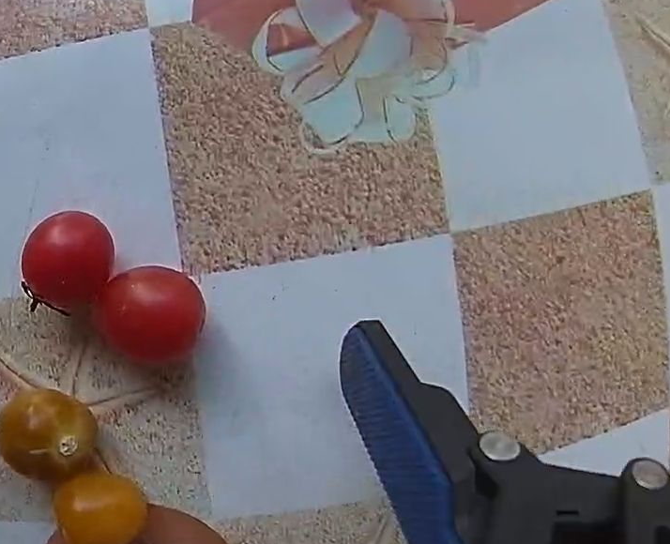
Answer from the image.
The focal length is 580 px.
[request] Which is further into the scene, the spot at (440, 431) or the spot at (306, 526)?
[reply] spot at (306, 526)
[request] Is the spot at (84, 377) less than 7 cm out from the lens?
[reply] No.
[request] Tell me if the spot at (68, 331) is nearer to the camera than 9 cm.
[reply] No.
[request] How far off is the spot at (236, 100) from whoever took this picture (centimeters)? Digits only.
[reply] 13.4
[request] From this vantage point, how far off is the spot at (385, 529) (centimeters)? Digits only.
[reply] 14.0
